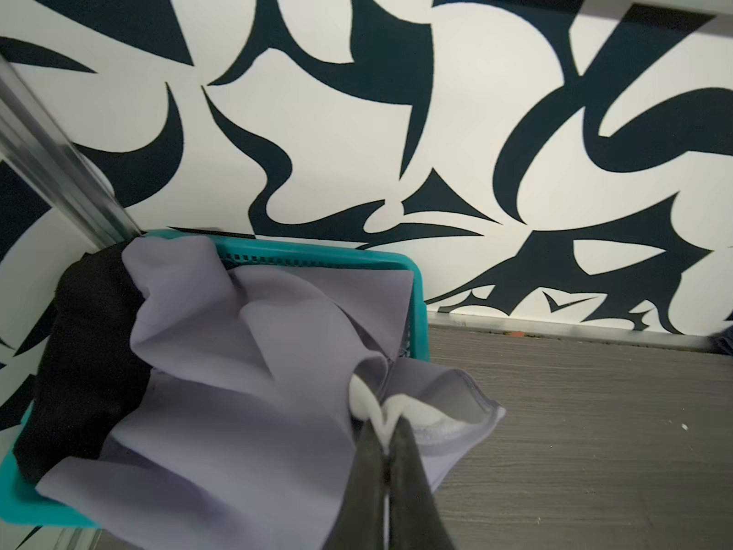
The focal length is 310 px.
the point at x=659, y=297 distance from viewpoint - 44 cm
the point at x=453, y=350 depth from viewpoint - 46 cm
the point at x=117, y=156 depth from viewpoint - 32 cm
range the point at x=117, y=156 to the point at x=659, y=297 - 71 cm
